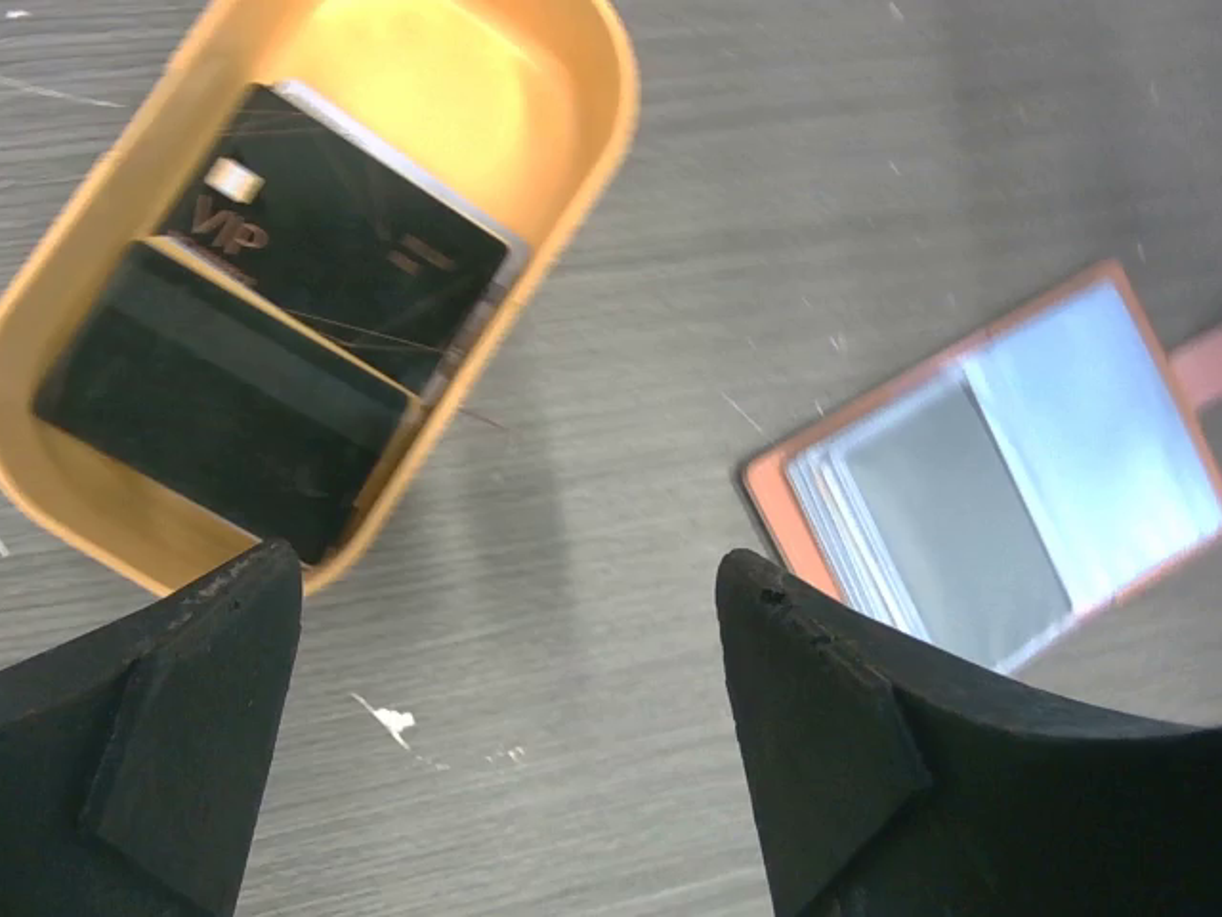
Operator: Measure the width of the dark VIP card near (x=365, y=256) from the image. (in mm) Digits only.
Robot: 51
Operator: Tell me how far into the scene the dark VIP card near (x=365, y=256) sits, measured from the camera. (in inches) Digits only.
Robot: 9.1
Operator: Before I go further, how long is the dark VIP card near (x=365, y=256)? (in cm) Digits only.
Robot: 8.3
